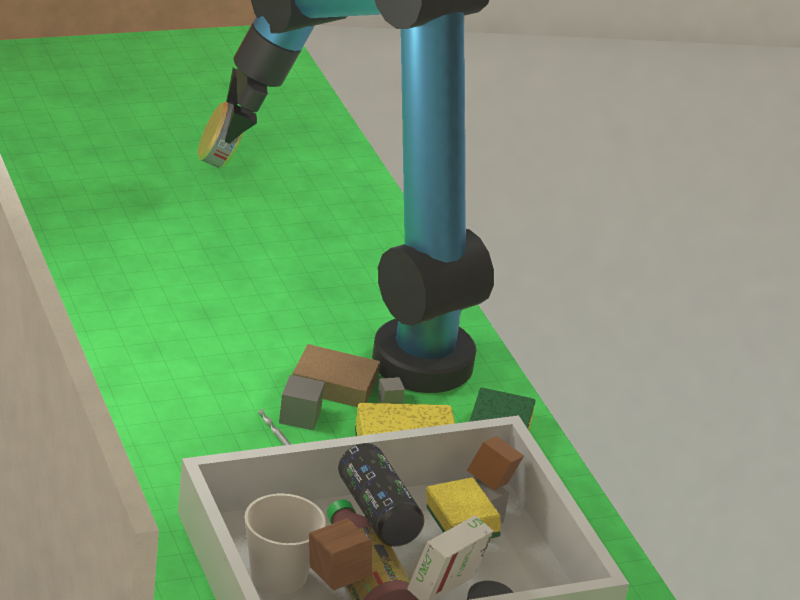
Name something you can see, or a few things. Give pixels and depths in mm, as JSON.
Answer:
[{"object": "can", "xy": [381, 495], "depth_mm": 2418}, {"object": "box", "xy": [339, 374], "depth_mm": 2738}]

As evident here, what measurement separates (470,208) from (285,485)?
2336 mm

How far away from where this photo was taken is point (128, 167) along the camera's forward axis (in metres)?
3.13

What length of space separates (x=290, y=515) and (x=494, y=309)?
6.869 ft

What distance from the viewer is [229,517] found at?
252.8cm

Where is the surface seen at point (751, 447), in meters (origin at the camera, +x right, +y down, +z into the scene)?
(0.648, 0.272, 4.230)

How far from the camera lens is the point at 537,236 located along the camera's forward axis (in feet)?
15.64

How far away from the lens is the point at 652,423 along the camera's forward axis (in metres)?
4.26

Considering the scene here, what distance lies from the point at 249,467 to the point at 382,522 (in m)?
0.19

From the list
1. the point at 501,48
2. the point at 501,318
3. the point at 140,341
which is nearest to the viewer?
the point at 140,341

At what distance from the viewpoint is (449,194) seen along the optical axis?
2.68 m

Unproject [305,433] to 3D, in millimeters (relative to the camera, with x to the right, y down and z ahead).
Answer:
(-110, 156, 2678)

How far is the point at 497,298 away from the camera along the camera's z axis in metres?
4.55

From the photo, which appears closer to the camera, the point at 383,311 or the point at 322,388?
the point at 322,388

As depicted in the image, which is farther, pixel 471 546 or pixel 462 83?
pixel 462 83

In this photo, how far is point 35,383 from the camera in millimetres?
2241

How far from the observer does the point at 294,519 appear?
2.46 m

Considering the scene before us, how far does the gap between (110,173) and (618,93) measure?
2.43 m
